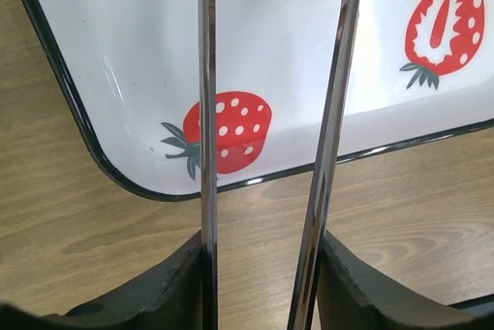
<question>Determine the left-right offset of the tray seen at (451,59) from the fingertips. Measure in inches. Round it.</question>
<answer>right: 4 inches</answer>
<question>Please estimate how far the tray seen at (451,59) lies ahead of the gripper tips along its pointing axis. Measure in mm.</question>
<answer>approximately 116 millimeters</answer>
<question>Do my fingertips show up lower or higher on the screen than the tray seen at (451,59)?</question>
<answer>lower</answer>
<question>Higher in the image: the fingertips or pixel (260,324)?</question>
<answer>the fingertips</answer>
